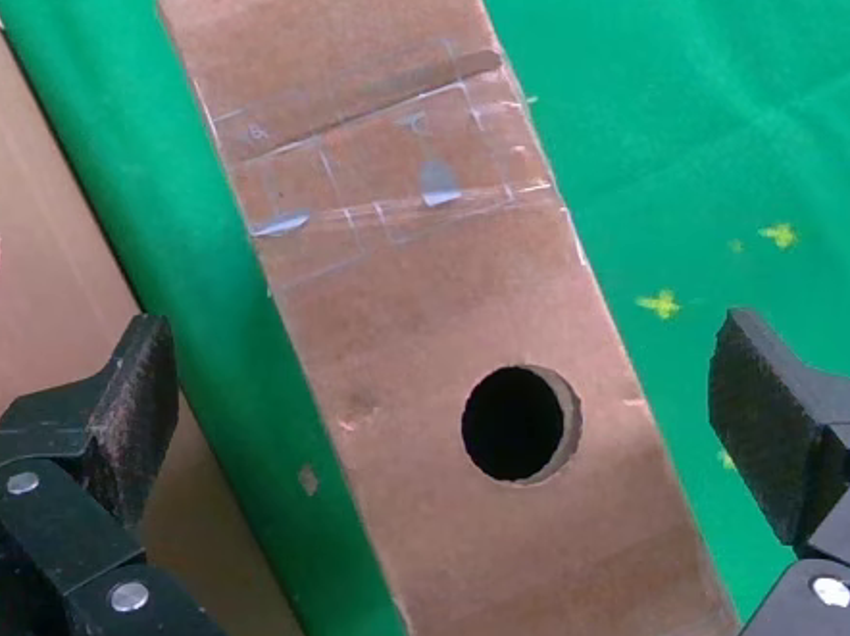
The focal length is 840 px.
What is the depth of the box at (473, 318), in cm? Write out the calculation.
True size ~ 5.4 cm
Endpoints: (308, 386), (591, 271)
Size in pixels = sqrt((591 - 308)**2 + (386 - 271)**2) = 305 px
Depth = focal length * true size / size in pixels = 840 * 5.4 / 305 = 14.9 cm
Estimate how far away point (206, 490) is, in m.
0.351
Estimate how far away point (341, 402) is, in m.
0.148
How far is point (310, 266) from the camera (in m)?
0.148
